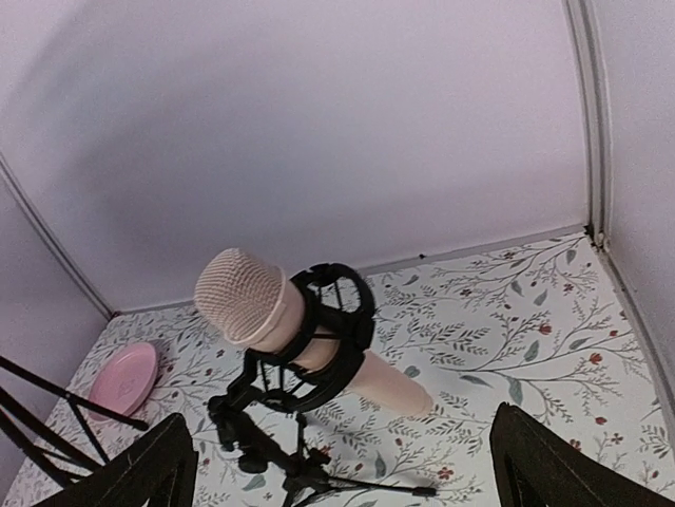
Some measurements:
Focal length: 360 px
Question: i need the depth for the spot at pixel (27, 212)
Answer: 69.7 cm

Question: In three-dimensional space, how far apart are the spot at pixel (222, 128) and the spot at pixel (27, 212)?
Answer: 67.6 cm

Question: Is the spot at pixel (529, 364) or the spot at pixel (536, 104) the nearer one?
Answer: the spot at pixel (529, 364)

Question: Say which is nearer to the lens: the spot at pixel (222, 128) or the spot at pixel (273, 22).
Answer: the spot at pixel (273, 22)

